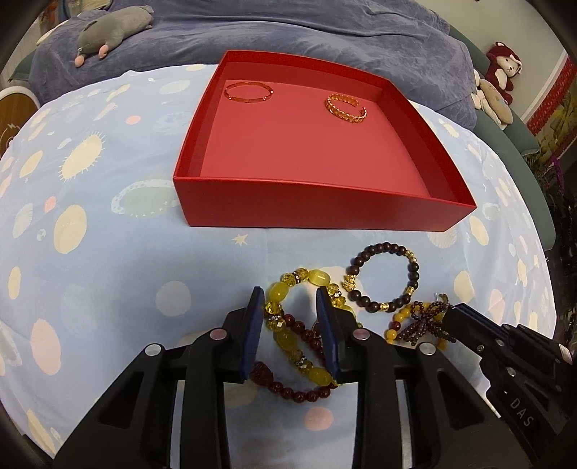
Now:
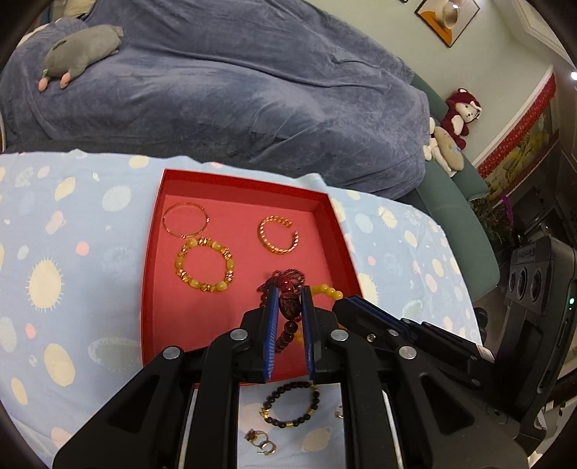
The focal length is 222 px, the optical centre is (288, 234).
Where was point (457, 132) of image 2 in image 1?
[502, 87]
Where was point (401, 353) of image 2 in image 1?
on the gripper
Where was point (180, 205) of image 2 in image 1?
[242, 84]
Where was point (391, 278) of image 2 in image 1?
[465, 174]
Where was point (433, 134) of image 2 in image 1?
[479, 87]
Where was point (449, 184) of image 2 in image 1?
[502, 135]
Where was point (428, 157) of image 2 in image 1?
[477, 106]
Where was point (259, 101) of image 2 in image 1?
[304, 44]
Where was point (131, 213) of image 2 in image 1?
[189, 92]
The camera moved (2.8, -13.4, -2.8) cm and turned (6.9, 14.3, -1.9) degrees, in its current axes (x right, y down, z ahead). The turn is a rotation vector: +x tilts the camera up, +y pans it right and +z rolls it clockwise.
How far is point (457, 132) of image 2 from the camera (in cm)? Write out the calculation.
Match in image 1: (502, 87)
Lens distortion: too large to triangulate
Depth: about 150.4 cm
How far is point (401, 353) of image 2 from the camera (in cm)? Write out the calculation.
Match in image 1: it moves with the camera, so can't triangulate
Depth: about 6.2 cm
